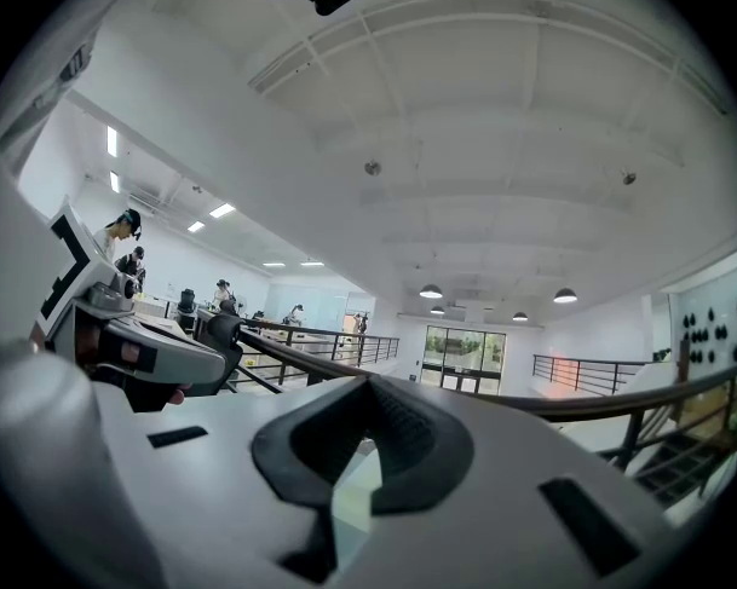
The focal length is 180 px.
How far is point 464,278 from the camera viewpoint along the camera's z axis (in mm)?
5325

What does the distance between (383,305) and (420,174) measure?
4.125 metres

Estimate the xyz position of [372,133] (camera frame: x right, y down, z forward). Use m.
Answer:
(0.049, -2.185, 1.985)

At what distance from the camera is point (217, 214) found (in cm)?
309.2

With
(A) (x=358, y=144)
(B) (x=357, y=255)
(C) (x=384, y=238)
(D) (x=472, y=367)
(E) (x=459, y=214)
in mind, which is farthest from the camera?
(D) (x=472, y=367)

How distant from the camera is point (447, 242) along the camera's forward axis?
4.019 m

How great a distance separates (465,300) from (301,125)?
6413 millimetres

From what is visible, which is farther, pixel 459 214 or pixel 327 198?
pixel 459 214

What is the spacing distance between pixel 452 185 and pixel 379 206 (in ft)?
4.819

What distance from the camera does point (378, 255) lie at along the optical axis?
4752mm

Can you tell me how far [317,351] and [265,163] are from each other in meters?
3.189

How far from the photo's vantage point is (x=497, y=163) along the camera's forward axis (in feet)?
6.342

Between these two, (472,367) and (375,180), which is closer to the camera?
(375,180)

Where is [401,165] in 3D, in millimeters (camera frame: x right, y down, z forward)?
(508, -2008, 2445)

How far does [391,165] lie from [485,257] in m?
3.306

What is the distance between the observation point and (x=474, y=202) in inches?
109.22

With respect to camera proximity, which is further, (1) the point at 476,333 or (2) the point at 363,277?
(1) the point at 476,333

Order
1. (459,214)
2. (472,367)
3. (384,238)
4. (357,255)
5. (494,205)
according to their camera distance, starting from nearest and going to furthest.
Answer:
(494,205) → (459,214) → (357,255) → (384,238) → (472,367)

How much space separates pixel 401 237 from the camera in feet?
14.347

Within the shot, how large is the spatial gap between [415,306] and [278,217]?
19.386 ft

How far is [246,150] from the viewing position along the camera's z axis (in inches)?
56.54

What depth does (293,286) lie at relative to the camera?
6247 mm

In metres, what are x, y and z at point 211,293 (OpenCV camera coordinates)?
(-5.506, -0.008, 5.237)
